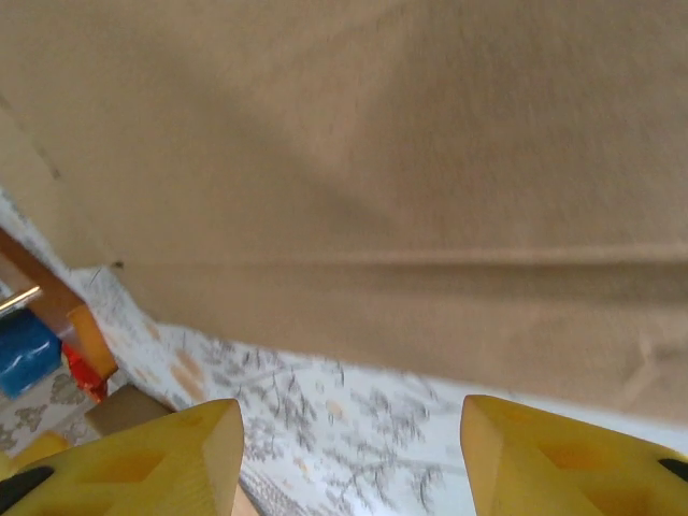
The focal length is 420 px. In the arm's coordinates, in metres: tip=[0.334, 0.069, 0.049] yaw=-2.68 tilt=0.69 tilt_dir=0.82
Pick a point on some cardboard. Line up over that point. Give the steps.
Cardboard: at (438, 187)
Where the gripper would land: (428, 324)
Error right in the image ~ -0.003 m
Error up in the image ~ 0.041 m
Image right, in the arm's axes = (cos(yaw), sin(yaw)) = (cos(-2.68), sin(-2.68)) = (-0.895, -0.445)
Image up, in the arm's axes = (-sin(yaw), cos(yaw)) = (0.445, -0.895)
Move = error right * image right + error up * image up = -0.003 * (-0.895, -0.445) + 0.041 * (0.445, -0.895) = (0.021, -0.035) m
Goal = tip + move = (0.334, 0.069) + (0.021, -0.035) = (0.355, 0.034) m
Length of the move = sqrt(0.021**2 + (-0.035)**2) = 0.041 m
Lined up to begin with (within 0.02 m)? 0.041 >= 0.02, so no
